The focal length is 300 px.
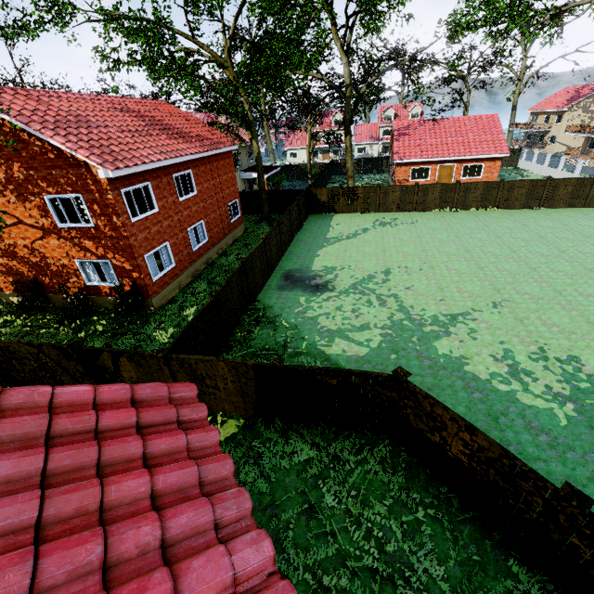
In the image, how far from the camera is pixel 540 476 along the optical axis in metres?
4.93

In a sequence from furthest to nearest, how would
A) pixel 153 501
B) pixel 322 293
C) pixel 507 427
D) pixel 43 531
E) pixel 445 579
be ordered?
pixel 322 293
pixel 507 427
pixel 445 579
pixel 153 501
pixel 43 531

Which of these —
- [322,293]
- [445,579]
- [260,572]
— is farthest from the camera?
[322,293]

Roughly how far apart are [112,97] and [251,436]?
67.6ft

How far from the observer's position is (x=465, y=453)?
6109 mm

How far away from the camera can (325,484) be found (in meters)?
7.30

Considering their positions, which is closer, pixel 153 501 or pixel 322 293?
pixel 153 501

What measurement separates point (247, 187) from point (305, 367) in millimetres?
32683

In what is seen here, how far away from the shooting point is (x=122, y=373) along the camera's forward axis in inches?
364

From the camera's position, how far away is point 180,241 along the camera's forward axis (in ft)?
55.5

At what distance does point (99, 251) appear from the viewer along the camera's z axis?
548 inches

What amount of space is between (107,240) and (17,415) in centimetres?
1183

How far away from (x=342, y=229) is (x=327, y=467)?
1952 cm

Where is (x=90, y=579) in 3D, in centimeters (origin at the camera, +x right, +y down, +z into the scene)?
(-173, 237, 249)

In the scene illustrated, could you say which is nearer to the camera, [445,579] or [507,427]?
[445,579]

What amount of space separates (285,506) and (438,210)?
2659 centimetres

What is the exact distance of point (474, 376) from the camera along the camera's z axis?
9.95 metres

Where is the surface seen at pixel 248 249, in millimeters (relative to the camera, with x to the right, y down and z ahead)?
(-3609, -3541, 22000)

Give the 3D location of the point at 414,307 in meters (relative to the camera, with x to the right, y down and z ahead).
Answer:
(5.42, 0.49, 13.72)

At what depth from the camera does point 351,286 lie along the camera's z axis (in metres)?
15.9

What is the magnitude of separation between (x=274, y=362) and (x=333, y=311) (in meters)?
6.90

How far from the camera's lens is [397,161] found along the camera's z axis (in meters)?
30.7

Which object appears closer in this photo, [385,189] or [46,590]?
[46,590]
